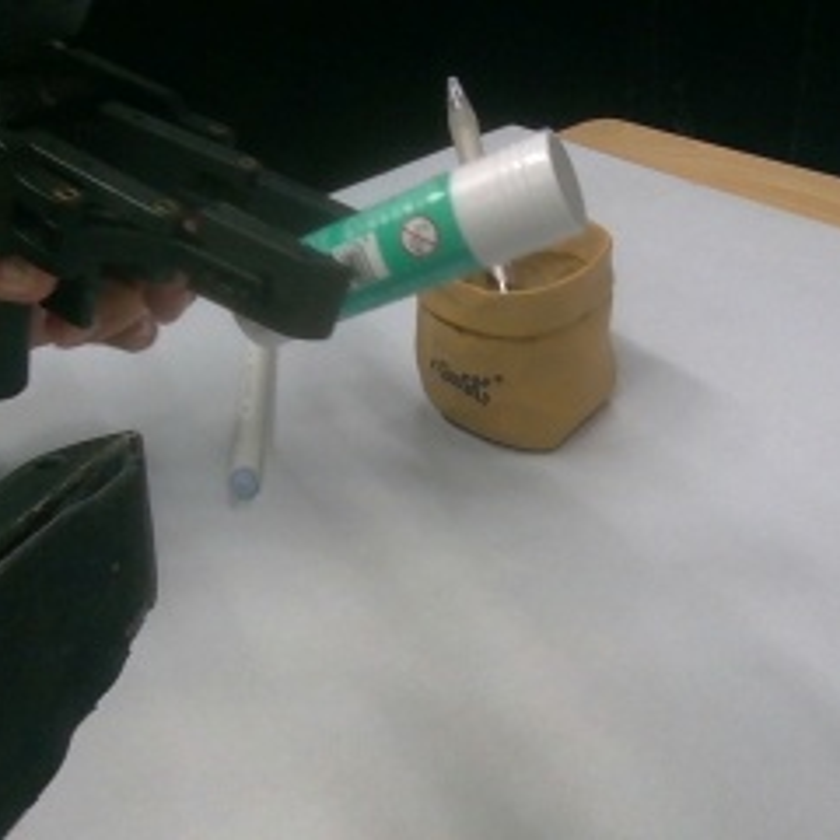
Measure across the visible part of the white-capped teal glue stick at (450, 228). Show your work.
Physical size: about 2.4 cm
Edges: (429, 178), (468, 272)
Size in pixels = sqrt((468 - 429)^2 + (272 - 178)^2) = 102 px
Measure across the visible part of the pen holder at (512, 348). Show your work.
Physical size: about 7.7 cm
Edges: (417, 342), (609, 336)
Size in pixels = sqrt((609 - 417)^2 + (342 - 336)^2) = 192 px
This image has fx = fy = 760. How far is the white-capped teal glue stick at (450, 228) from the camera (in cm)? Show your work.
Distance = focal length * physical size / size in pixels = 760 * 2.4 / 102 = 17.9 cm
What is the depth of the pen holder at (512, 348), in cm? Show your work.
Distance = focal length * physical size / size in pixels = 760 * 7.7 / 192 = 30.5 cm
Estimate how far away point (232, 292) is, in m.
0.194
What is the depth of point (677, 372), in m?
0.341
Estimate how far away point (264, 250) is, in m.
0.189
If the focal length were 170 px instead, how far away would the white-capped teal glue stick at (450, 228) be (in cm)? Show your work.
Distance = focal length * physical size / size in pixels = 170 * 2.4 / 102 = 4.0 cm
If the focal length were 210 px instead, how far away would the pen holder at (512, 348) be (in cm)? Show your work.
Distance = focal length * physical size / size in pixels = 210 * 7.7 / 192 = 8.4 cm
